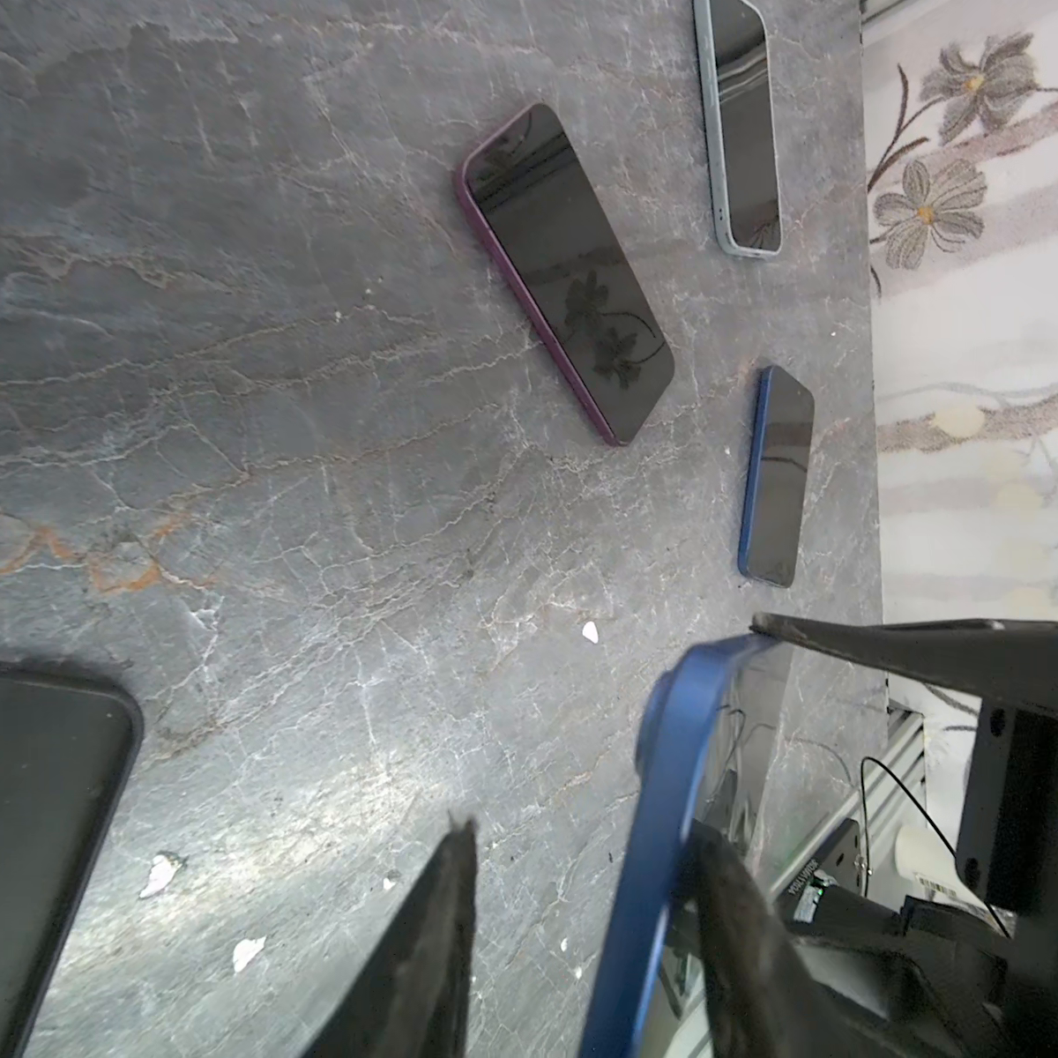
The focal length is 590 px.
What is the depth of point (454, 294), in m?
0.251
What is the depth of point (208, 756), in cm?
18.9
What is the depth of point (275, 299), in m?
0.202
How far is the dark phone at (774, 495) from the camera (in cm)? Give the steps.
Physical size ~ 14.4 cm
Edge pixels: (765, 580), (789, 375)
Apparent size = sqrt((789 - 765)**2 + (580 - 375)**2) = 206 px
Distance = focal length * physical size / apparent size = 590 * 14.4 / 206 = 41.2 cm
